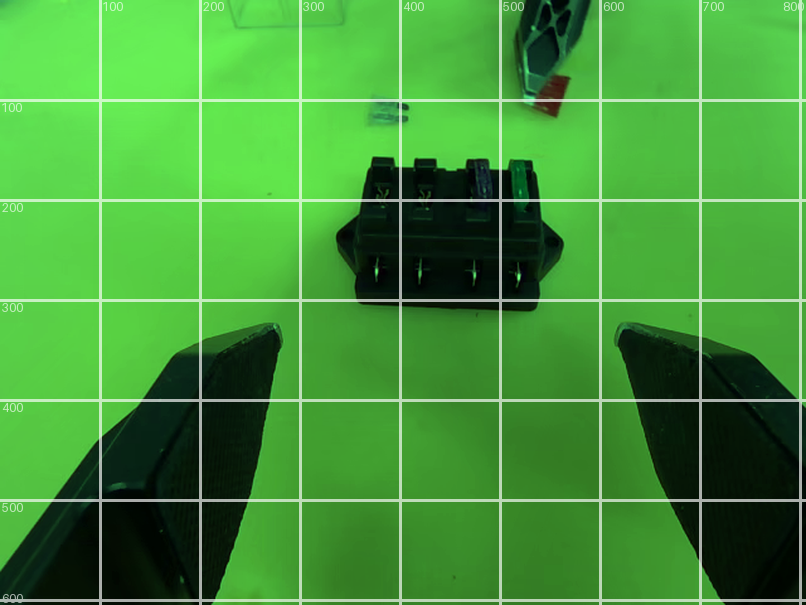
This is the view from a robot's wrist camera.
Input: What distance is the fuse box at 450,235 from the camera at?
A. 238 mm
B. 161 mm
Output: B.
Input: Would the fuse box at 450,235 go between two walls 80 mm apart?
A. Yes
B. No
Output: A.
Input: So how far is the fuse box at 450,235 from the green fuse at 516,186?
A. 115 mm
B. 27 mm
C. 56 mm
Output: B.
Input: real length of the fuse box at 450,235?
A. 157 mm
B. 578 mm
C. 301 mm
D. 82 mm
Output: D.
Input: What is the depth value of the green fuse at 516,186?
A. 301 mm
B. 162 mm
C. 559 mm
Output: B.
